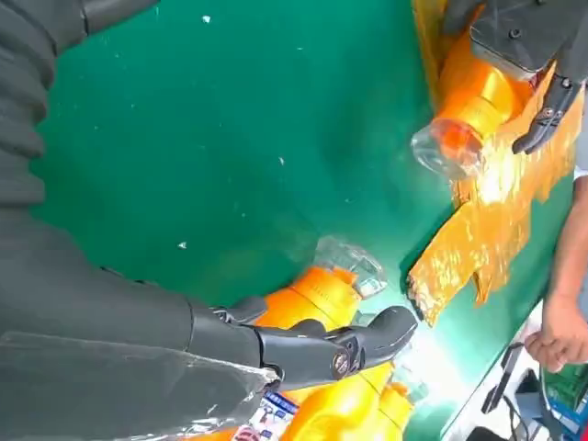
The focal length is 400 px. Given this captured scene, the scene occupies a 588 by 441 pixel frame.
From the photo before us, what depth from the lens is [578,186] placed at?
74.7cm

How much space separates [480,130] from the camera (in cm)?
28.0

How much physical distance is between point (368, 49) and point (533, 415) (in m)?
1.126

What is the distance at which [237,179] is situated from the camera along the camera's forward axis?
0.258 meters

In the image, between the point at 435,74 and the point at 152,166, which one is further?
the point at 435,74

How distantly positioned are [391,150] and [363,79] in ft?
0.242

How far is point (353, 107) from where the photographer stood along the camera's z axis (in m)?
0.299

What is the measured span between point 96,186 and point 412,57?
0.256 metres

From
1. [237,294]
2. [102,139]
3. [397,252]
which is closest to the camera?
[102,139]

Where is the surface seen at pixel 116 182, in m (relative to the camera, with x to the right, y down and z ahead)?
(-0.092, -0.020, 0.212)

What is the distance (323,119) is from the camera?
28.6 cm

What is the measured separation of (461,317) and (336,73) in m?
0.435

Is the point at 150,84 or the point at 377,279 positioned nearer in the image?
the point at 150,84

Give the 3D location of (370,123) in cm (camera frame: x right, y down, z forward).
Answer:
(6.2, -7.8, 31.7)

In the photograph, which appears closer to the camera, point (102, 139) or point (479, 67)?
point (102, 139)

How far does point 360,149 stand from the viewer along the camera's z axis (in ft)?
1.048

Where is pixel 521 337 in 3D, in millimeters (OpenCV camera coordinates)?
(490, 253, 824)

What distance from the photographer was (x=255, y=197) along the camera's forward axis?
27.2cm

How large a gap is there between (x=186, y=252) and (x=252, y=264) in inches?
2.10

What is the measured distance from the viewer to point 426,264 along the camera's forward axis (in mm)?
437

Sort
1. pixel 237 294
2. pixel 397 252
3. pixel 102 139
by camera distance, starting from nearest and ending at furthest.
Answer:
pixel 102 139
pixel 237 294
pixel 397 252

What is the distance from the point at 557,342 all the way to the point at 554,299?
8.8 cm

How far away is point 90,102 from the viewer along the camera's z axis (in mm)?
193
